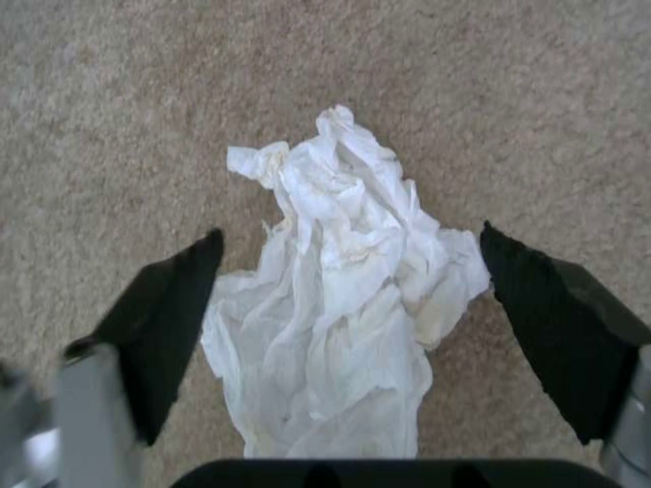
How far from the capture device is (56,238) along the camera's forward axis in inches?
7.15

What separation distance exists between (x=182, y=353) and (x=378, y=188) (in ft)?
0.273

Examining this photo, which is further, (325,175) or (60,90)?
(60,90)

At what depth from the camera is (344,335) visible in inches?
4.63

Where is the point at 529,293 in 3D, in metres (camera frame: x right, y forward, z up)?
(0.059, 0.095, -0.011)

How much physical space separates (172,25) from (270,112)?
0.255ft

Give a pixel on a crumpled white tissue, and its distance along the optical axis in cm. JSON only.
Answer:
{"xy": [346, 299], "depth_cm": 11.9}

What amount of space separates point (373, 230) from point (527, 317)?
5.4 centimetres

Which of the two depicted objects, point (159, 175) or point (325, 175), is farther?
point (159, 175)

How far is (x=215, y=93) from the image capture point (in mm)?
169

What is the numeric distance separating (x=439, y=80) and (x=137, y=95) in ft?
0.521

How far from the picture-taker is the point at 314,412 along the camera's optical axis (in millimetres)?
115

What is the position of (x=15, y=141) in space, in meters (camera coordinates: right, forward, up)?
(-0.190, 0.201, 0.048)

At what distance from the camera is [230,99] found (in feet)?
0.546

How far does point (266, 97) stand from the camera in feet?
0.529

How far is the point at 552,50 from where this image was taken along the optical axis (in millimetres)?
132

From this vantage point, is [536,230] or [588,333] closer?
[588,333]

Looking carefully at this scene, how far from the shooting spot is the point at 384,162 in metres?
0.136
